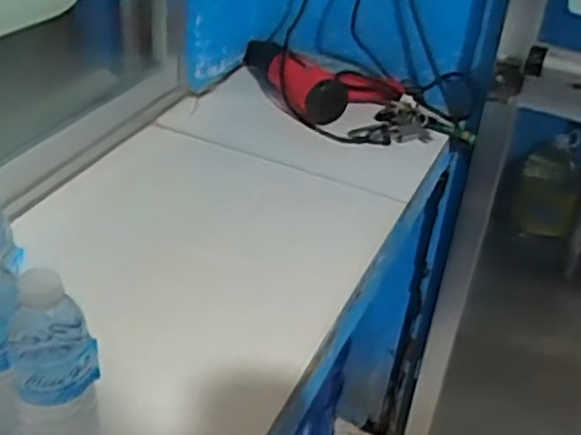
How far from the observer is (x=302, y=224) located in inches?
43.86

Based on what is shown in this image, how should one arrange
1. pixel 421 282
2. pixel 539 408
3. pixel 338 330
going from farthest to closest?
pixel 539 408
pixel 421 282
pixel 338 330

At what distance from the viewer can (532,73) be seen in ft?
3.468

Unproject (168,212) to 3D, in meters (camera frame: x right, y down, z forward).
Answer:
(-0.183, -0.007, 1.131)

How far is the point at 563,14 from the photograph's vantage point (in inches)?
41.35

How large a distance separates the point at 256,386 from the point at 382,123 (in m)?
0.568

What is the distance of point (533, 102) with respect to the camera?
110.9 cm

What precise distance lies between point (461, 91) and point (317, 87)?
0.847 feet

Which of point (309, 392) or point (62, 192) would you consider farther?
point (62, 192)

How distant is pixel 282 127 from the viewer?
116.4cm

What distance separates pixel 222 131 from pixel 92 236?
251 millimetres

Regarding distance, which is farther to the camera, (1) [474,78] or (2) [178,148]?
(1) [474,78]

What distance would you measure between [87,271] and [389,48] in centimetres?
59.4

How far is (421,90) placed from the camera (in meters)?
1.247

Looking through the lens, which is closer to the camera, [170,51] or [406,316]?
[170,51]

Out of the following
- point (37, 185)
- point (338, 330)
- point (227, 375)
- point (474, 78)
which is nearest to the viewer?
point (227, 375)

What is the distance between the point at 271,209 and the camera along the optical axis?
110.8cm

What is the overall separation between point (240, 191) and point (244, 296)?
0.568ft

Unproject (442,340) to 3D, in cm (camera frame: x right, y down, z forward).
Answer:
(31.9, 25.7, 155.7)

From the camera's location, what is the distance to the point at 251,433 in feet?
2.320

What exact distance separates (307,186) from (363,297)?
224 millimetres

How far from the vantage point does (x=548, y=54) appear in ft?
3.472

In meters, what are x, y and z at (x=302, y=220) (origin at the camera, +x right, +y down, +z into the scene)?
(0.018, 0.004, 1.110)
